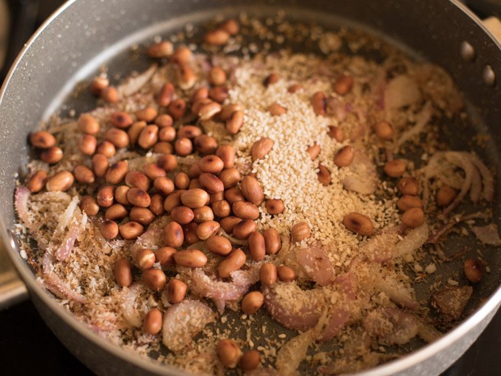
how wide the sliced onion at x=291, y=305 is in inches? 0.6 inches
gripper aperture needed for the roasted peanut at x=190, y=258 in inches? 0.3 inches
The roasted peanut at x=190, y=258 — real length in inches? 0.5 inches
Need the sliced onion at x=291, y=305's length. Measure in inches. 1.0 inches
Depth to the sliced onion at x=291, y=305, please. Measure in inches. 13.4 inches
